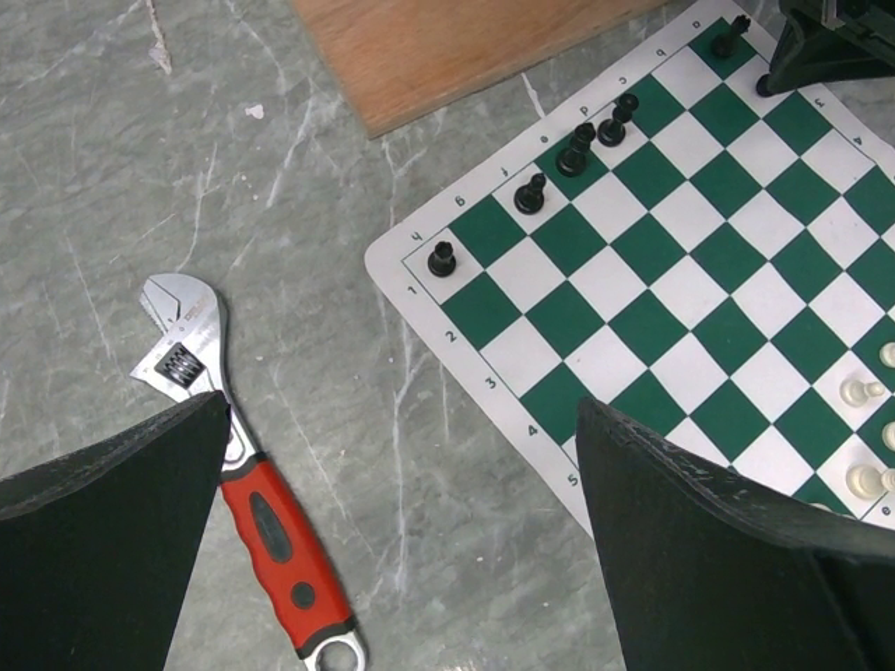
- Is the black chessmen at 527,199 positioned to the left or right of the gripper in this frame?
1: right
2: left
- 1
- How much distance separates the camera from the black pawn at 610,133?
1: 0.395 meters
2: 0.258 meters
3: 0.168 meters
- 1
- Tell me the along-axis distance from the gripper's tips to the black chessmen at 527,199.
1: 0.083 meters
2: 0.230 meters
3: 0.050 meters
4: 0.138 meters
- 2
- Given the gripper's current pointing direction, how far ahead of the fingertips is the board at 720,266?
1: 0.403 meters
2: 0.201 meters
- 2
- What lateral correction lines the TCP up with the board at 720,266?
1: left by 0.194 meters
2: right by 0.194 meters
- 2
- left or right of the jaws: the black pawn at 610,133
1: right
2: left
- 1
